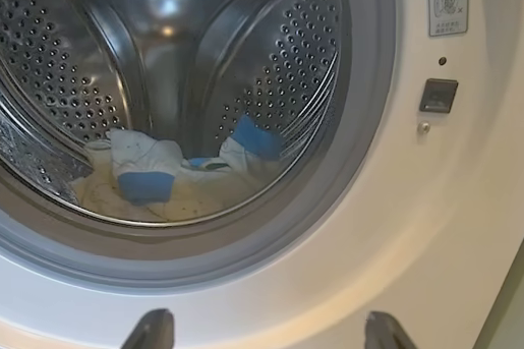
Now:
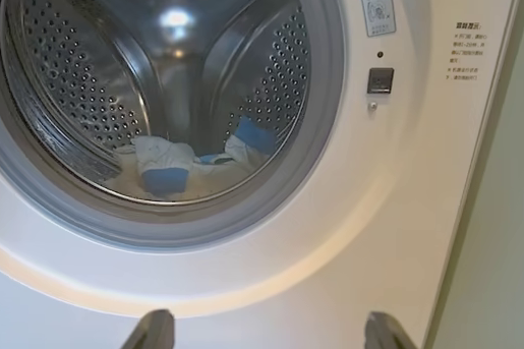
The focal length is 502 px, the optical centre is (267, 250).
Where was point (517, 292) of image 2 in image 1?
out of view
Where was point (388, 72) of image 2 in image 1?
[449, 86]
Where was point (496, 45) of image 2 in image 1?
out of view
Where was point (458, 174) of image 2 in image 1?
[521, 217]
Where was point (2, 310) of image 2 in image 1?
out of view
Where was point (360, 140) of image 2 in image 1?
[403, 169]
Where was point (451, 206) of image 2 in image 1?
[505, 254]
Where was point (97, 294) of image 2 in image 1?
[53, 340]
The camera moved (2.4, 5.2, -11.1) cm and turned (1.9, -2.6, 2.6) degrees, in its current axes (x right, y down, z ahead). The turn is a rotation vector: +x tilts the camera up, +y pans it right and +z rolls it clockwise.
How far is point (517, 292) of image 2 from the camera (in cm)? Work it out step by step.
Match in image 1: out of view, so can't triangulate
Estimated depth: about 57.5 cm
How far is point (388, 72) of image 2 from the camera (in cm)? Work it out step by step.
Match in image 1: (449, 86)
Lens distortion: small
With the camera's turn undone = (449, 86) rotated by (-1.9, 2.6, -2.6) degrees = (466, 93)
Disparity in x = 466 - 388 = 78 px
Pixels from centre = 466 - 267 = 199 px
Depth = (focal length * move right - pixels from centre * move ahead) / disparity = (502 * 2.4 - 199 * (-11.1)) / 78 = (1204.8 - (-2208.9)) / 78 = 3413.7 / 78 = 43.8 cm
